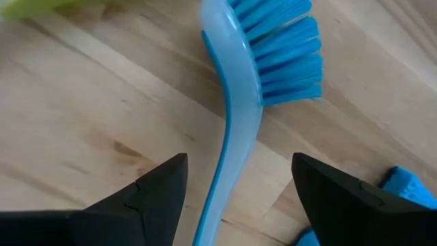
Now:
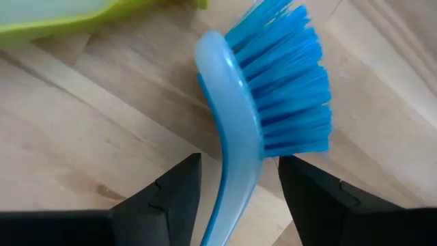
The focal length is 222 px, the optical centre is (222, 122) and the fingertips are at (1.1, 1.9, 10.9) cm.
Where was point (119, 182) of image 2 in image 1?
[133, 139]
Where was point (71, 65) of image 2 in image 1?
[89, 31]
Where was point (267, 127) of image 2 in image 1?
[263, 76]
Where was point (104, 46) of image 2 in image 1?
[119, 14]
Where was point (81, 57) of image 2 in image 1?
[97, 24]
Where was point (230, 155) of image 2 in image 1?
[232, 104]
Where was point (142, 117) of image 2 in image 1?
[153, 78]
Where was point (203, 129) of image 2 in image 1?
[208, 89]
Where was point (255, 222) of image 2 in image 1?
[258, 177]
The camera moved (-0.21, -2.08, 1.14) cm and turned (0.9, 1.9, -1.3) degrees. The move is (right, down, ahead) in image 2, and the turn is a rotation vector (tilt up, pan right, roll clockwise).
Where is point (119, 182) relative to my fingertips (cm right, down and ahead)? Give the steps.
Match in image 1: (133, 139)
Lens distortion: small
With the camera's turn undone = (133, 139) rotated by (-0.9, -1.9, 1.3) degrees = (124, 141)
Parallax in y = 141 - 182 = -41 px
Pixels from centre = 141 - 122 = 19 px
Depth = (focal length × move down - pixels from centre × move ahead) / parallax = (222 × (-2.08) - 19 × 1.14) / (-41) = (-461.76 - 21.66) / (-41) = -483.42 / (-41) = 11.8 cm
Right of the camera = (x - centre x) × depth / focal length = (119 - 222) × 11.8 / 222 = -5.5 cm
Down from the camera = (y - centre y) × depth / focal length = (182 - 122) × 11.8 / 222 = 3.2 cm
From the fingertips = (right, down, depth) - fingertips = (-5.5, 3.2, 11.8) - (1.1, 1.9, 10.9) = (-6.6, 1.3, 0.9) cm
Between the fingers? no
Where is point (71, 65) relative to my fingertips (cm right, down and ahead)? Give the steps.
Match in image 1: (89, 31)
Lens distortion: small
With the camera's turn undone = (89, 31) rotated by (-0.9, -1.9, 1.3) degrees = (82, 30)
Parallax in y = 30 - 65 = -35 px
Pixels from centre = 30 - 122 = -92 px
Depth = (focal length × move down - pixels from centre × move ahead) / parallax = (222 × (-2.08) - (-92) × 1.14) / (-35) = (-461.76 - (-104.88)) / (-35) = -356.88 / (-35) = 10.2 cm
Right of the camera ≈ -7.1 cm
Down from the camera ≈ -2.7 cm
From the fingertips = (right, down, depth) - fingertips = (-7.1, -2.7, 10.2) - (1.1, 1.9, 10.9) = (-8.2, -4.6, -0.7) cm
Between the fingers? no
